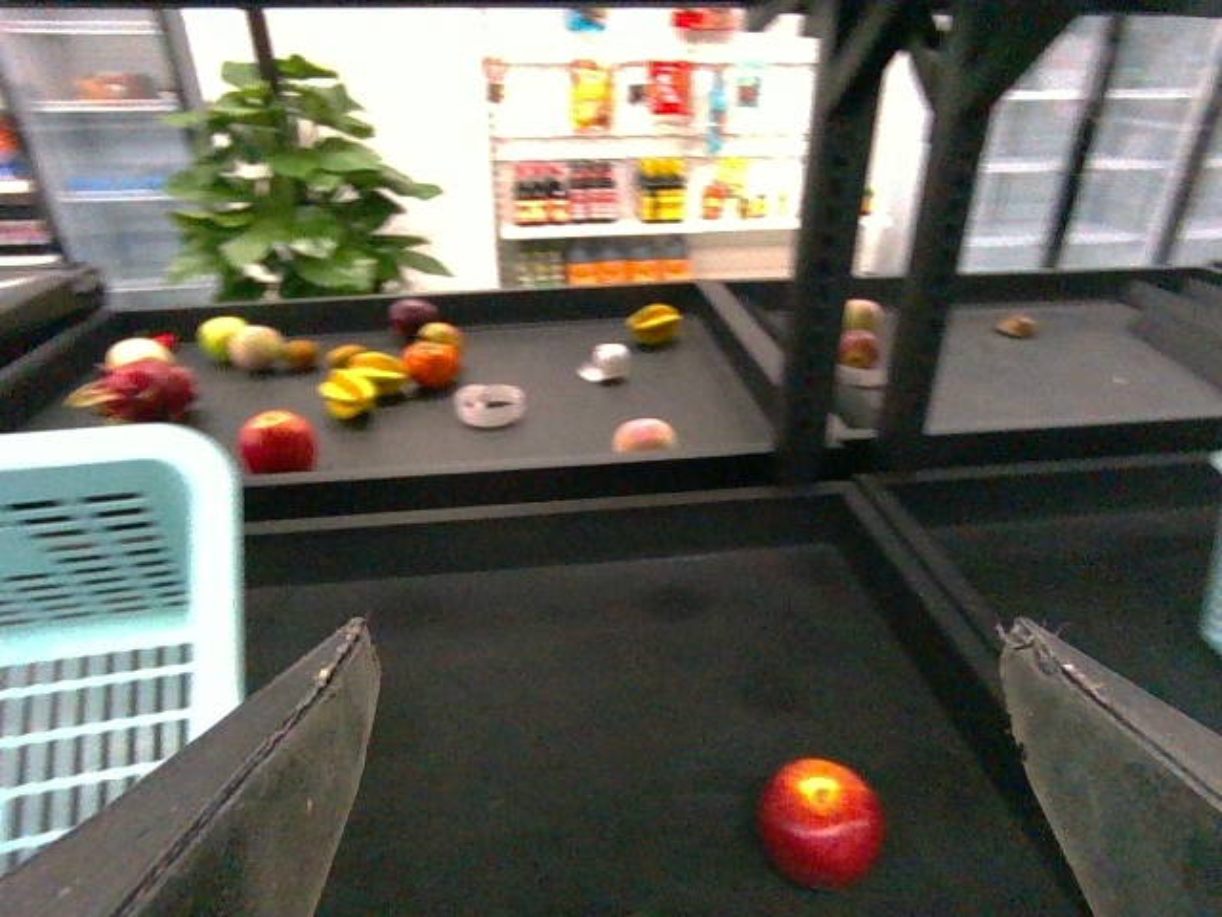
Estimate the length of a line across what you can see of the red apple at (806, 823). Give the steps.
Physical size ≈ 8.1 cm
Edges: (758, 823), (883, 823)
Size in pixels = 883 − 758 = 125 px
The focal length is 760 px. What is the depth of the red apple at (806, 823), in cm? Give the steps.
Depth = focal length × physical size ÷ size in pixels = 760 × 8.1 ÷ 125 = 49.2 cm
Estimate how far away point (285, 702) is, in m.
0.080
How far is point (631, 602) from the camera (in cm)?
76.6
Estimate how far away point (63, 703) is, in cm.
42.5
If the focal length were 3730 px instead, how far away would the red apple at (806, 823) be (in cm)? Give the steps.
Depth = focal length × physical size ÷ size in pixels = 3730 × 8.1 ÷ 125 = 241.7 cm
